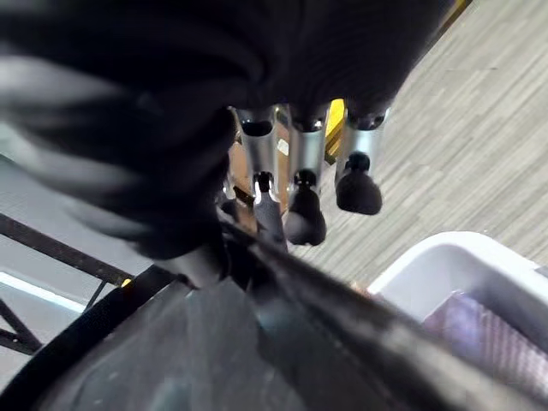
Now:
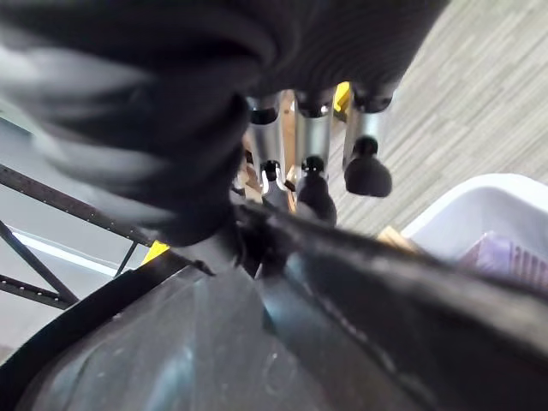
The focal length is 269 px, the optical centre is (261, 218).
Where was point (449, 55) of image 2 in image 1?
[422, 106]
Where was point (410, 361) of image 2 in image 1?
out of view
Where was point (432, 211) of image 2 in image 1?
[399, 265]
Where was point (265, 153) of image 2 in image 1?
moved
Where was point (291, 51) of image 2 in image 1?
on the gripper
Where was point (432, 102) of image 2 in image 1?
[407, 148]
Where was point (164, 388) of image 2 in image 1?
out of view
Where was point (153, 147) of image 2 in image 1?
on the gripper
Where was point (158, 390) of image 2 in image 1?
out of view
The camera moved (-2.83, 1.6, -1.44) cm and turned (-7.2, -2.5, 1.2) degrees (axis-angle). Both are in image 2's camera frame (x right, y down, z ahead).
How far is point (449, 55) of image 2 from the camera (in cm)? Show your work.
In image 1: (422, 106)
Lens distortion: small
Corrected for the turn = (422, 106) rotated by (7.2, 2.5, -1.2) degrees = (447, 56)
Shift in x = 447 − 449 = -2 px, too small to triangulate
Estimated depth ≈ 115.0 cm
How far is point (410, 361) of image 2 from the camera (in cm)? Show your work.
In image 1: out of view, so can't triangulate
Estimated depth ≈ 6.7 cm
